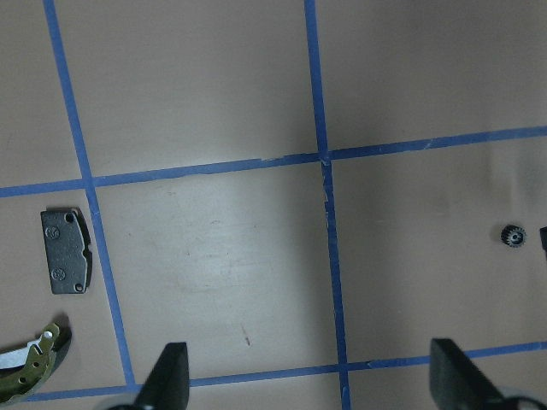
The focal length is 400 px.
**depth of the small black bearing gear
(in cm)**
41.0 cm

**left or right of the gripper, the small black bearing gear?**
right

